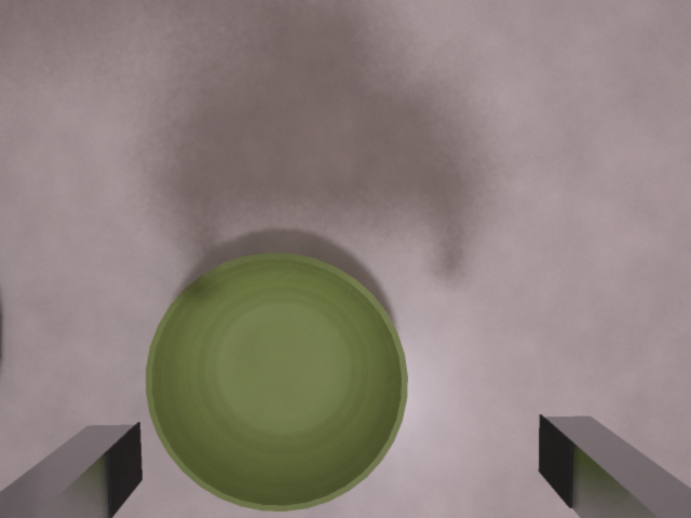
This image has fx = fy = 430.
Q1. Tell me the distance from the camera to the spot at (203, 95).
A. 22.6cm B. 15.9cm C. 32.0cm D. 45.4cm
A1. A

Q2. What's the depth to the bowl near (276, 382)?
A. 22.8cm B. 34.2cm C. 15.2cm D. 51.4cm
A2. A

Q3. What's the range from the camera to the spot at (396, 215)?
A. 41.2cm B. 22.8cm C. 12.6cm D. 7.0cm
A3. B

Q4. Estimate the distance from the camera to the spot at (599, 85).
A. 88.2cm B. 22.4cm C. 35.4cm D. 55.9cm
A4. B

